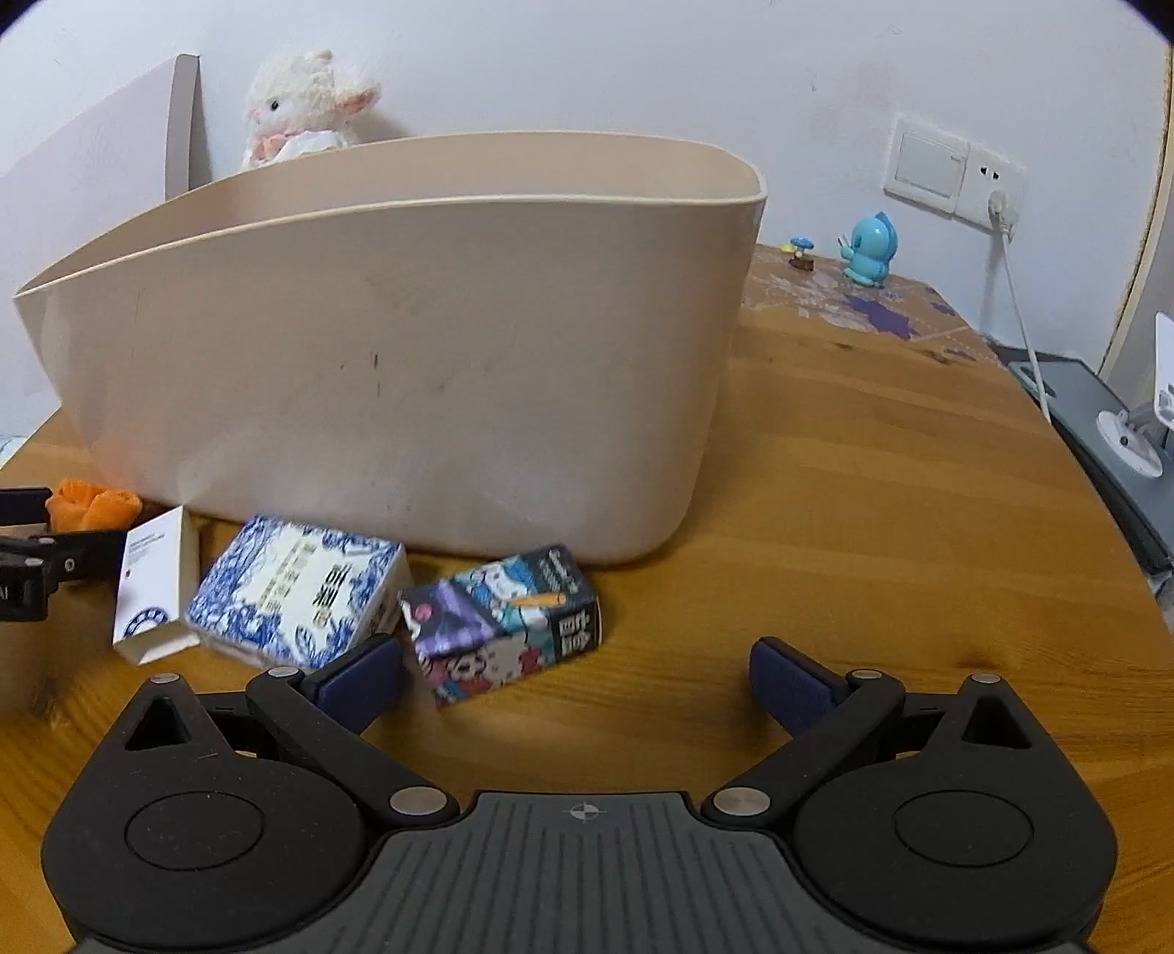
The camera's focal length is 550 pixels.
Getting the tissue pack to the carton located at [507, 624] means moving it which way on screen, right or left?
Right
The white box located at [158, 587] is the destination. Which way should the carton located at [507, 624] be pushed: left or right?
Left
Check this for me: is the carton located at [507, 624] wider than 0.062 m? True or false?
False
